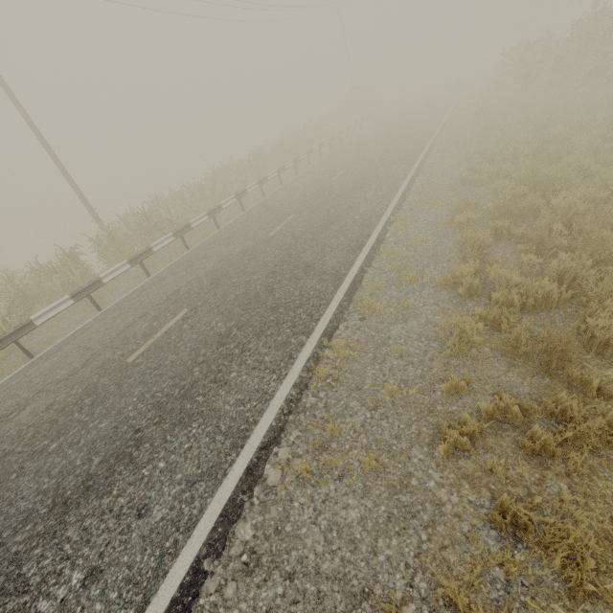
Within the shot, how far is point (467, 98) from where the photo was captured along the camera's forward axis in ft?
87.2

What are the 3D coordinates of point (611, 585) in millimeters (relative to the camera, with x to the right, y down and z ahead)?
(2214, 2026, 2225)

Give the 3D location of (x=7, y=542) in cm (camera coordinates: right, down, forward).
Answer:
(-357, 282, 366)

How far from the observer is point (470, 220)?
7.01m

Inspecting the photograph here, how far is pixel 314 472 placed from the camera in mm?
3627

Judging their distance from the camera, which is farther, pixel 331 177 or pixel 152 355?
pixel 331 177

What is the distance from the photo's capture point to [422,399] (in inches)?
159

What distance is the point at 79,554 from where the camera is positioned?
3361 mm

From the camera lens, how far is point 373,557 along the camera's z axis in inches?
112

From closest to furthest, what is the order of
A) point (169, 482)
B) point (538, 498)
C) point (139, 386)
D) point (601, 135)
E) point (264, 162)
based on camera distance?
point (538, 498), point (169, 482), point (139, 386), point (601, 135), point (264, 162)

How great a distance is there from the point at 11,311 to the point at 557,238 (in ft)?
48.9

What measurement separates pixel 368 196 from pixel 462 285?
6574 mm

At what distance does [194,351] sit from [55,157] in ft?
46.0

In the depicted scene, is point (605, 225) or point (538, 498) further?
point (605, 225)

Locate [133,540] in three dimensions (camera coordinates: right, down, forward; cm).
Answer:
(-189, 256, 335)

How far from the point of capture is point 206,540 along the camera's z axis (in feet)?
10.5

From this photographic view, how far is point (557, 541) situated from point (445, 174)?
11.5 meters

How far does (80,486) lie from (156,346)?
9.21 ft

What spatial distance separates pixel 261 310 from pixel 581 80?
77.5 ft

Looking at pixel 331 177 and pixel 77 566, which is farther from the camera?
pixel 331 177

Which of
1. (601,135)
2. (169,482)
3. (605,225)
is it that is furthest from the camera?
(601,135)

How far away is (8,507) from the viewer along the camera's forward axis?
13.4 feet
